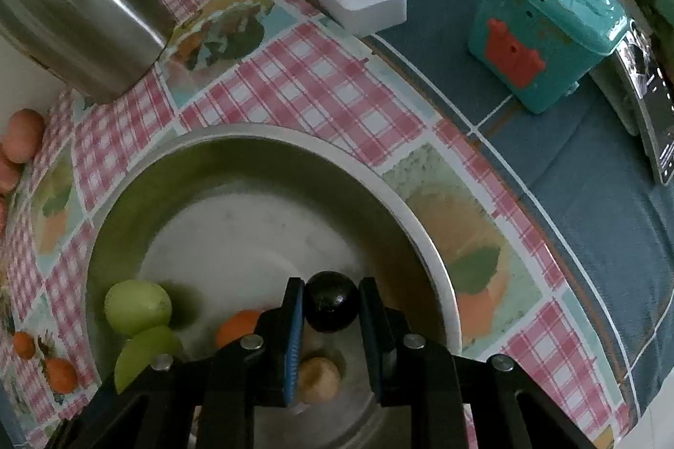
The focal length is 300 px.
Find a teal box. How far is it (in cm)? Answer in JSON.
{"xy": [545, 26], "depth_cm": 8.9}
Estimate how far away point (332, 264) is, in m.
0.152
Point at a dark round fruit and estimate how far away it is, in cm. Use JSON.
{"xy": [332, 308], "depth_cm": 11.1}
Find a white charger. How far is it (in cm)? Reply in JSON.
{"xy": [374, 10], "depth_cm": 15.9}
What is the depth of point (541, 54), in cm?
10.6
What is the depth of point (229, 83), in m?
0.188
